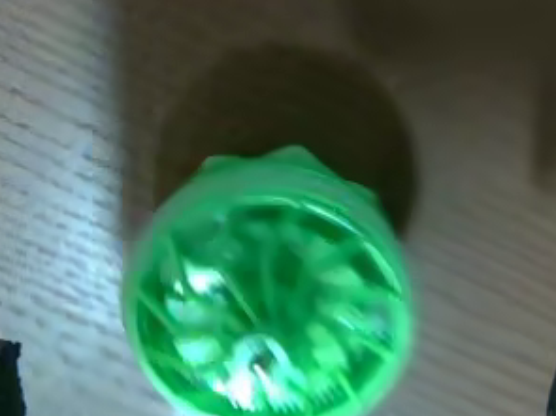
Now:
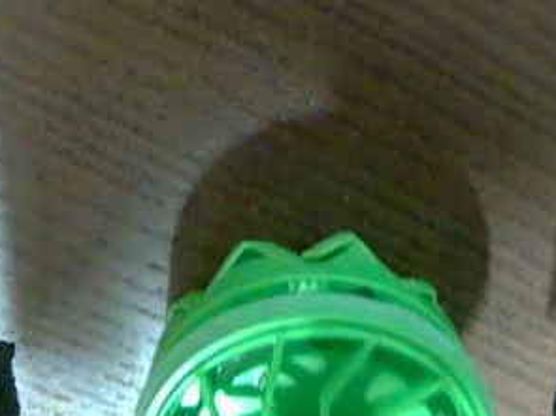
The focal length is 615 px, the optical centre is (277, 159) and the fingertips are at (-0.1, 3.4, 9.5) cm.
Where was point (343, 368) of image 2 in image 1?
[279, 230]
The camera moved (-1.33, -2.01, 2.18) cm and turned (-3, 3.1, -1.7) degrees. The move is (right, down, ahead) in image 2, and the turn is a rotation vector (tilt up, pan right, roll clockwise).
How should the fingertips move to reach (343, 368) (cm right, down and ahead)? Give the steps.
In image 1: (279, 230)
Lens distortion: small
Corrected for the turn = (279, 230) rotated by (3, -3.1, 1.7) degrees = (244, 197)
Shift in y = 197 - 368 = -171 px
Pixels from centre = 197 - 159 = 38 px
Depth = (focal length * move down - pixels from centre * move ahead) / shift = (615 * (-2.01) - 38 * 2.18) / (-171) = (-1236.15 - 82.84) / (-171) = -1318.99 / (-171) = 7.7 cm
Right of the camera = (x - centre x) * depth / focal length = (343 - 277) * 7.7 / 615 = 0.8 cm
Down from the camera = (y - centre y) * depth / focal length = (368 - 159) * 7.7 / 615 = 2.6 cm
Offset = (right, down, depth) - fingertips = (0.8, 2.6, 7.7) - (-0.1, 3.4, 9.5) = (0.9, -0.8, -1.8) cm
Would the fingertips close on that exact spot? maybe
